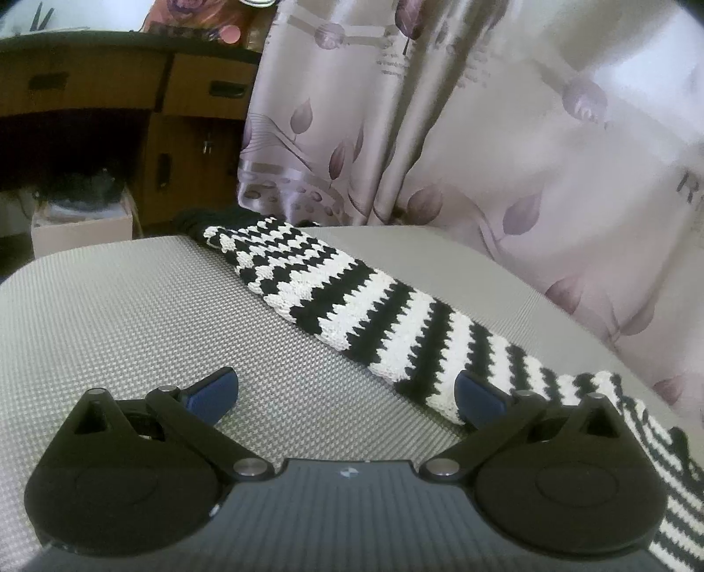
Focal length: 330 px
Question: Is the distance from the camera to the black-and-white striped knitted garment at (x=361, y=308) smaller than the distance from the camera to the white box at (x=84, y=225)?
Answer: Yes.

Question: Find the distance between the spot at (x=232, y=392) and the camera. Don't use digits.
Answer: Thirteen centimetres.

Question: Looking at this photo, is the spot at (x=383, y=319) or the spot at (x=428, y=299) farther from where the picture was taken?
Answer: The spot at (x=428, y=299).

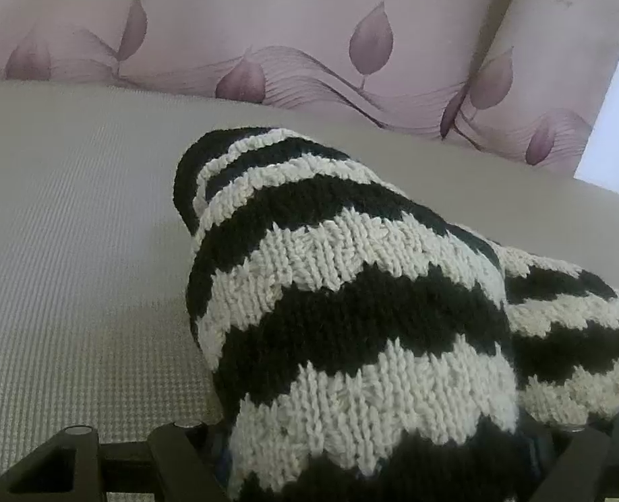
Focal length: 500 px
Question: Is the distance from the camera to the spot at (x=320, y=38) smaller than the distance from the camera to the beige mattress at (x=15, y=271)?
Answer: No.

Question: Find the distance between the spot at (x=398, y=119) and the camera. Don't use digits.
Answer: Sixty-one centimetres.

Question: Looking at this photo, is the spot at (x=264, y=444) or the spot at (x=591, y=89) farther from where the picture was taken?
Answer: The spot at (x=591, y=89).

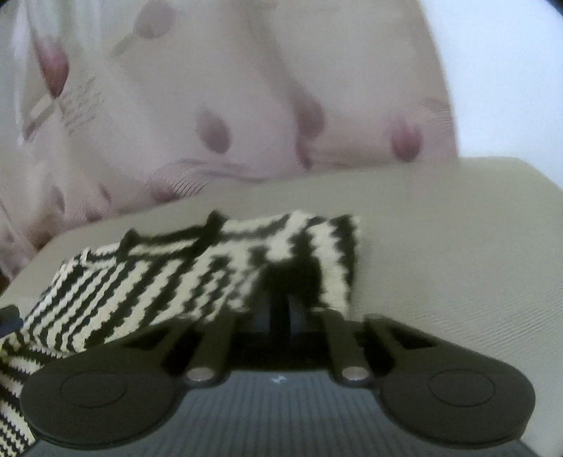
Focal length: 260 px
Question: Is the distance from the camera to the spot at (x=56, y=224) smaller than the distance from the camera to the spot at (x=462, y=214)?
Answer: No.

Question: Find the distance between the spot at (x=406, y=34) and the camera. Don't use digits.
Answer: Twenty-five centimetres.

Question: Looking at this photo, is the spot at (x=402, y=153) or the spot at (x=496, y=283) farther from where the picture was taken?
Answer: The spot at (x=402, y=153).

